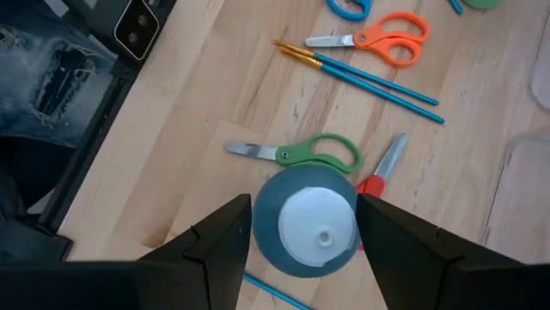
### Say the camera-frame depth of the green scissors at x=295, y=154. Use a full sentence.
In this image, the depth of the green scissors at x=295, y=154 is roughly 9.9 inches.

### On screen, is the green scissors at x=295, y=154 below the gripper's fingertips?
No.

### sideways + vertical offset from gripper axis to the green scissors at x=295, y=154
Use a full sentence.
To center the green scissors at x=295, y=154 on the tool axis, the gripper moves 0.2 inches right and 1.2 inches down.

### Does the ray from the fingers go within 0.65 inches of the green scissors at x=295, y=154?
No

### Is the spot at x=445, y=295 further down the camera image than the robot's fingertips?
Yes.

